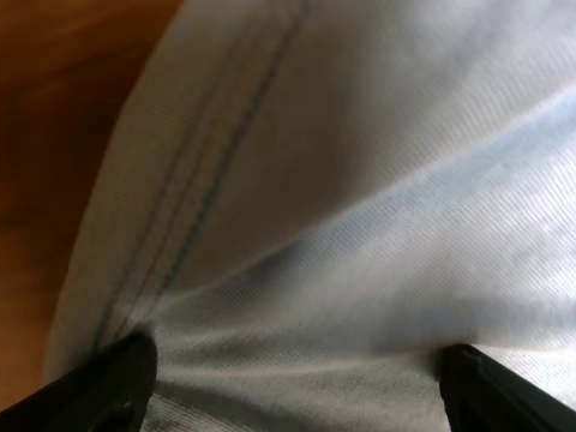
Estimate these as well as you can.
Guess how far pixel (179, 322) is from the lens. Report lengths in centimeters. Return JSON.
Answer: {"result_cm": 9.0}
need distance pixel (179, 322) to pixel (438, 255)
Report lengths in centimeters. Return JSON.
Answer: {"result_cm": 6.0}
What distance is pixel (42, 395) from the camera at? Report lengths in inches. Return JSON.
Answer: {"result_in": 2.5}
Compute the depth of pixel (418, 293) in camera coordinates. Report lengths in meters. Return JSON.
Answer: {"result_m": 0.087}
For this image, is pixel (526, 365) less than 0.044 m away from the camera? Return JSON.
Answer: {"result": false}
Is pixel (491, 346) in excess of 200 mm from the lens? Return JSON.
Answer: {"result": false}
